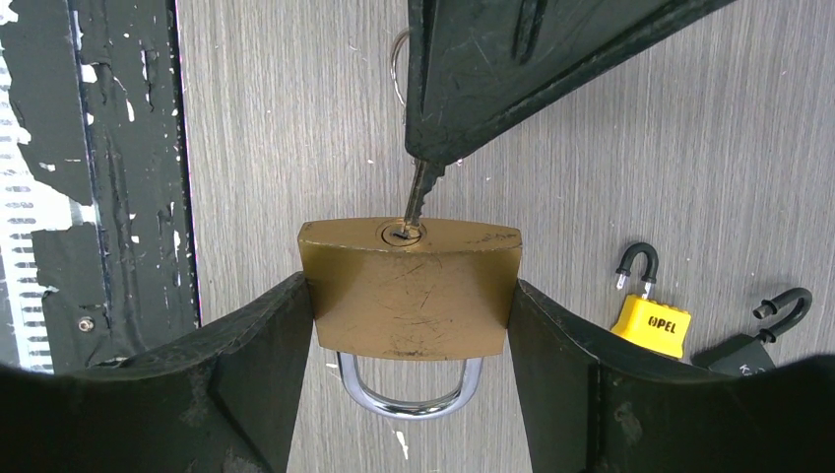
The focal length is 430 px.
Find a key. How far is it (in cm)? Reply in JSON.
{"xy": [427, 169], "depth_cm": 11.5}
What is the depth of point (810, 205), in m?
0.337
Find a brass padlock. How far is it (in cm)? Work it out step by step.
Position in the image: (413, 296)
Edges: (315, 316), (506, 320)
Apparent span = √((506 - 315)² + (320 - 316)²) = 191 px
Real span ≈ 6.4 cm
Depth = focal length × real span / apparent span = 430 × 6.4 / 191 = 14.4 cm
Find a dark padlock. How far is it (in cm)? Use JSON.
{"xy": [738, 359], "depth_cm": 33.1}
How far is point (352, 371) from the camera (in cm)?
16.6
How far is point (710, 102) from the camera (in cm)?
31.7
